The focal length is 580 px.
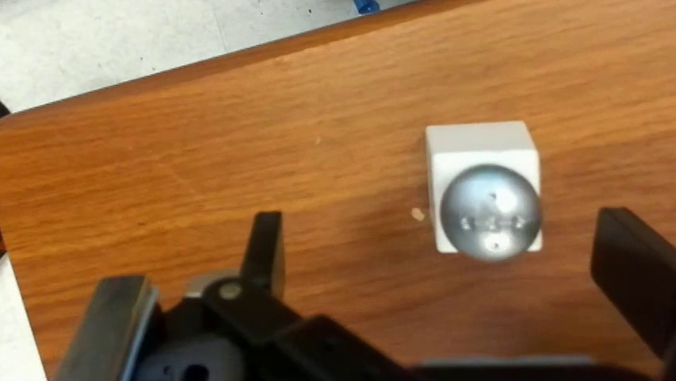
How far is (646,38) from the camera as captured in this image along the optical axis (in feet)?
0.65

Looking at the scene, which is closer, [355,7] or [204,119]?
[204,119]

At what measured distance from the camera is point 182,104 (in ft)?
0.78

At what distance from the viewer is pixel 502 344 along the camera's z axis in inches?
9.05

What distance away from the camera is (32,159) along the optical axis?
0.843 feet

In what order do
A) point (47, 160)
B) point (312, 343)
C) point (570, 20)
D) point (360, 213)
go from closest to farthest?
point (312, 343)
point (570, 20)
point (360, 213)
point (47, 160)

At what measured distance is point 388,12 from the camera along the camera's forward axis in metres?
0.22

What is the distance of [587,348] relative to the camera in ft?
0.73

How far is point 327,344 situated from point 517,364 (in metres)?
0.03

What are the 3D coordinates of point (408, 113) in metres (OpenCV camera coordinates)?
(0.027, -0.029, 0.221)

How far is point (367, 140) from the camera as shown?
226mm

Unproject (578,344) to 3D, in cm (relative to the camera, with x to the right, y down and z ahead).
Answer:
(9.2, 5.9, 22.4)

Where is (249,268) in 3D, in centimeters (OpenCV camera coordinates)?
(-1.9, 1.7, 12.7)

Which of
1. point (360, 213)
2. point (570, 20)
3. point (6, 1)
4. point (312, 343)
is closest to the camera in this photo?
point (312, 343)

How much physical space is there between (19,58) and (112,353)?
114.5 centimetres

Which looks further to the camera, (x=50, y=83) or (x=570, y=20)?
(x=50, y=83)

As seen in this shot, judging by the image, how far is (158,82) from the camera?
24.3 centimetres

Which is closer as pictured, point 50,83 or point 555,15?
point 555,15

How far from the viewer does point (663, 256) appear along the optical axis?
13.2cm

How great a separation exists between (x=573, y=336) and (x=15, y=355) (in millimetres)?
1253

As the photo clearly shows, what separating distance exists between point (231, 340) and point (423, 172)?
0.434 ft

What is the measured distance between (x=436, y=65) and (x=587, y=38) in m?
0.05
